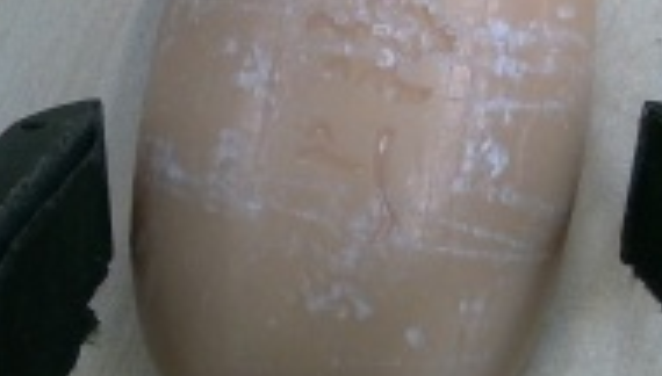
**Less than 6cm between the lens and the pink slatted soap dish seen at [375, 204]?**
not in the image

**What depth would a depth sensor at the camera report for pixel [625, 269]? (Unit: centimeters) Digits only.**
12.0

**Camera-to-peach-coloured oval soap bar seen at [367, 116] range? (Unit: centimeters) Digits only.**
9.1

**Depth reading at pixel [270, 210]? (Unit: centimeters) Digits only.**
9.2

